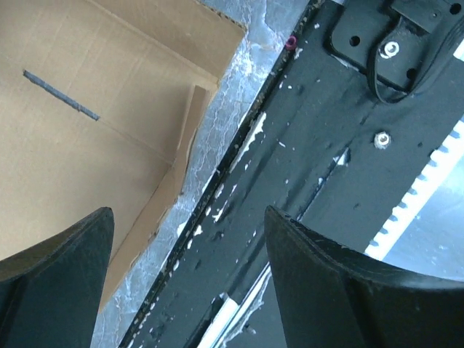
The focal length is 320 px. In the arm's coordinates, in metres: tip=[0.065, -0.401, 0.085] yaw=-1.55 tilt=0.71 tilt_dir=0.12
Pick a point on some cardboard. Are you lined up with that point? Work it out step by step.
Cardboard: pixel (1, 165)
Where the gripper would land, going straight down: (198, 183)
Gap right in the image: about -0.145 m
Gap up in the image: about 0.013 m
Image right, in the arm's axes = (cos(yaw), sin(yaw)) = (cos(-1.55), sin(-1.55)) = (0.021, -1.000)
Image up, in the arm's axes = (-sin(yaw), cos(yaw)) = (1.000, 0.021)
Move = gap right * image right + gap up * image up = -0.145 * (0.021, -1.000) + 0.013 * (1.000, 0.021) = (0.010, 0.145) m
Goal = tip + move = (0.065, -0.401) + (0.010, 0.145) = (0.075, -0.256) m
Distance to move = sqrt(0.010^2 + 0.145^2) = 0.145 m
Lined up (within 0.02 m)? 0.145 >= 0.02, so no
